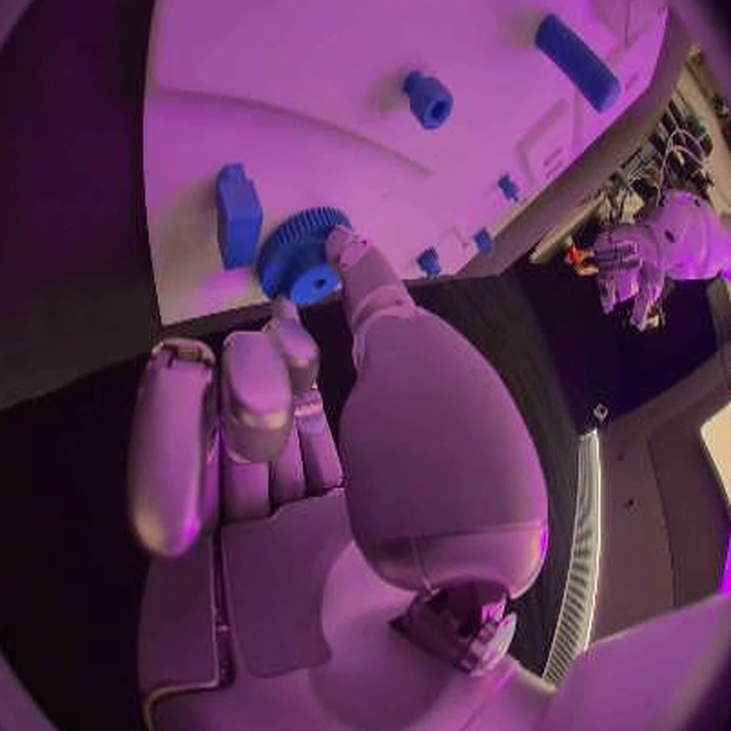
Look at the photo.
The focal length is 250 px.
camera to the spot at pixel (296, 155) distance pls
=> Approximately 7.9 cm.
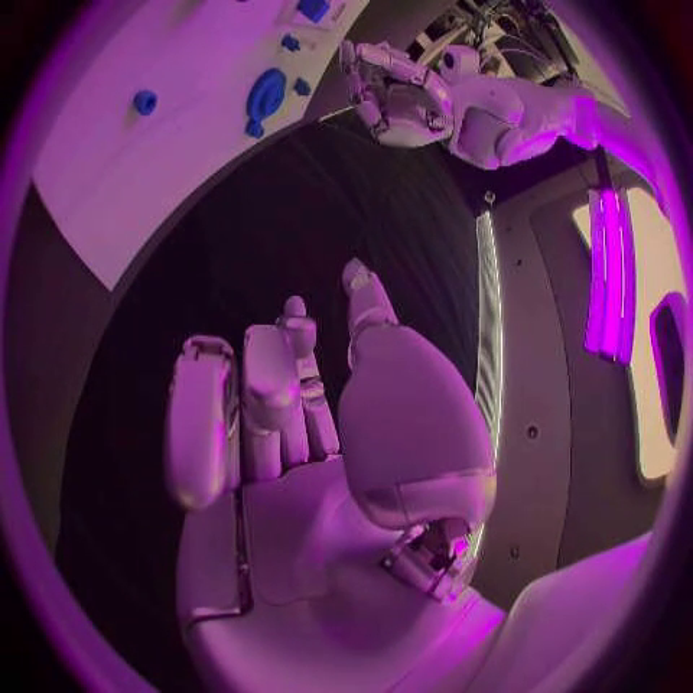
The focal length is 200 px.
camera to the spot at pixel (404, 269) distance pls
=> Approximately 93.6 cm.
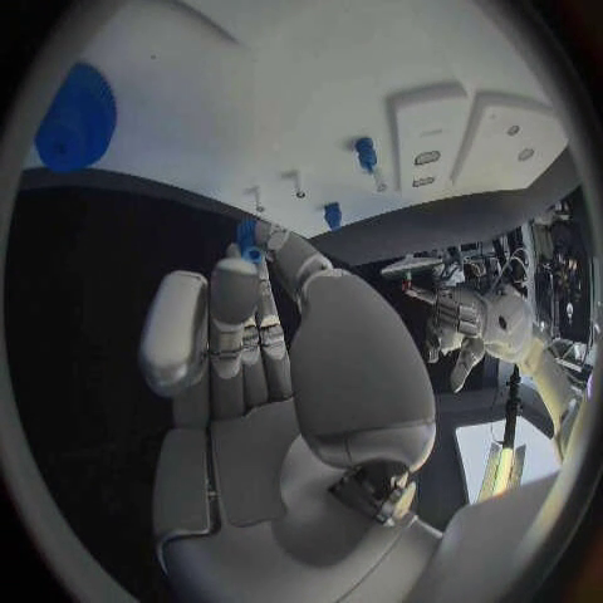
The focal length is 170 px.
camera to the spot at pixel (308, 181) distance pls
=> Approximately 14.5 cm.
